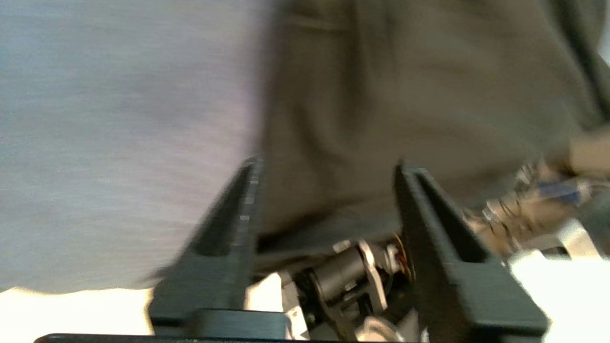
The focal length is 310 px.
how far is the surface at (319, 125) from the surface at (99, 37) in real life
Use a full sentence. A string stretched from the surface at (99, 37) to the surface at (319, 125) would measure 10.2 centimetres.
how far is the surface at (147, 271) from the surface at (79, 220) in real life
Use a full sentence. A string stretched from the surface at (79, 220) to the surface at (147, 271) would measure 5.7 centimetres.
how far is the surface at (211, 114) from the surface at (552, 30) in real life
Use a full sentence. A string stretched from the surface at (552, 30) to the surface at (211, 114) would measure 26.2 centimetres.
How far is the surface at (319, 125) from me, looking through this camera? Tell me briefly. The surface at (319, 125) is at a depth of 16.7 centimetres.
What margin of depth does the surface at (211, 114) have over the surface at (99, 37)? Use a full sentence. Along the viewing axis, the surface at (211, 114) lies beyond the surface at (99, 37) by 2.5 centimetres.
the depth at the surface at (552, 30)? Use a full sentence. From the look of it, the surface at (552, 30) is 23.4 centimetres from the camera.
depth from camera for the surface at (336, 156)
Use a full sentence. Along the camera's viewing axis, the surface at (336, 156) is 17.9 centimetres out.
